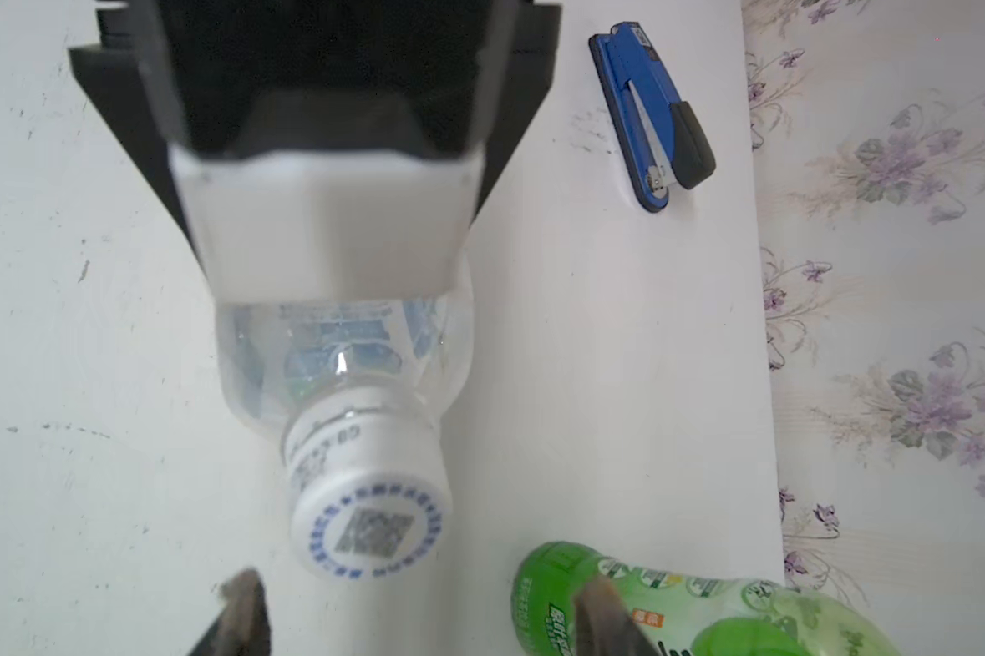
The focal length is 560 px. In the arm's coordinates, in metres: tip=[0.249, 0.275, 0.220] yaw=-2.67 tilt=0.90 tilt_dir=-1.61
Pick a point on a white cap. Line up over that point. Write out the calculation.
White cap: at (372, 527)
Where the gripper would land: (185, 519)
Error right in the image ~ -0.007 m (measured parallel to the ground, though from here the point appears right of the landing spot)
Error up in the image ~ 0.013 m
Image right, in the arm's axes = (cos(yaw), sin(yaw)) = (cos(-2.67), sin(-2.67)) = (-0.891, -0.454)
Image up, in the arm's axes = (-sin(yaw), cos(yaw)) = (0.454, -0.891)
Move = error right * image right + error up * image up = -0.007 * (-0.891, -0.454) + 0.013 * (0.454, -0.891) = (0.012, -0.008) m
New position = tip + move = (0.249, 0.275) + (0.012, -0.008) = (0.261, 0.267) m
Length of the move = sqrt(0.012**2 + (-0.008)**2) = 0.014 m
Lined up before moving (within 0.02 m)? 0.014 < 0.02, so yes
